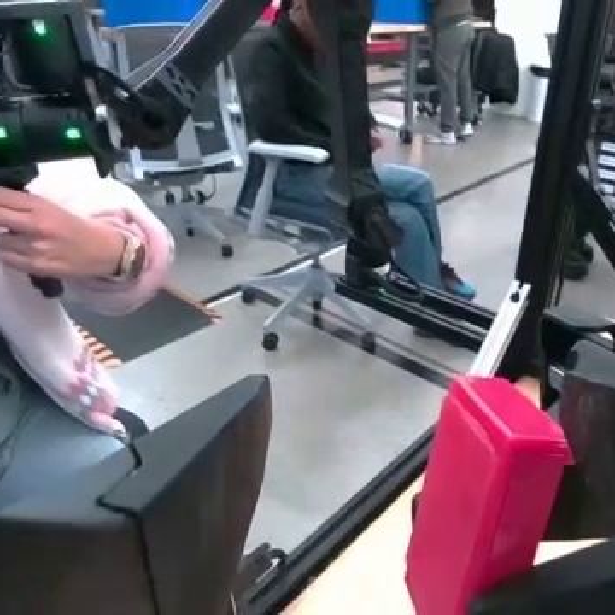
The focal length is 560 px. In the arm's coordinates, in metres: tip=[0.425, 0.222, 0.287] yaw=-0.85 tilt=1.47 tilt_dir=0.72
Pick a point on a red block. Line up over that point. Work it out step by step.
Red block: pixel (499, 455)
Where the gripper would land: (408, 580)
Gap right in the picture ≈ 0.015 m
Gap up in the picture ≈ -0.004 m
Picture right, in the arm's axes = (cos(yaw), sin(yaw)) = (cos(-0.85), sin(-0.85)) = (0.660, -0.751)
Picture up, in the arm's axes = (-sin(yaw), cos(yaw)) = (0.751, 0.660)
Move = gap right × picture right + gap up × picture up = 0.015 × (0.660, -0.751) + (-0.004) × (0.751, 0.660) = (0.007, -0.014) m
New position = tip + move = (0.425, 0.222) + (0.007, -0.014) = (0.432, 0.208) m
Length of the move = √(0.007² + (-0.014)²) = 0.016 m
Lined up before the move (within 0.02 m)? 0.016 < 0.02, so yes
